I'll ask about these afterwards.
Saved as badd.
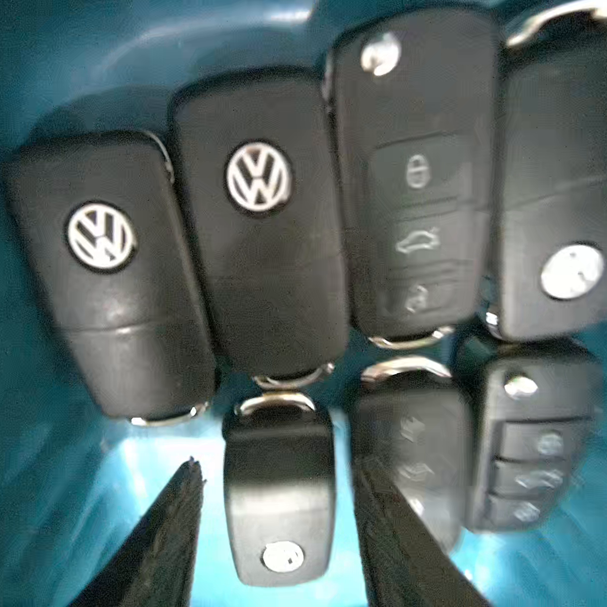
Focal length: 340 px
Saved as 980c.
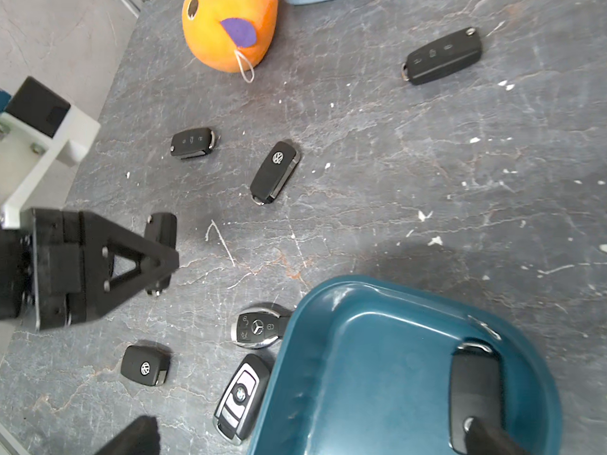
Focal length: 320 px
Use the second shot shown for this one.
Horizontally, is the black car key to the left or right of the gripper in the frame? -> Right
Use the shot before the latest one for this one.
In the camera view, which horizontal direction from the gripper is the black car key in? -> Left
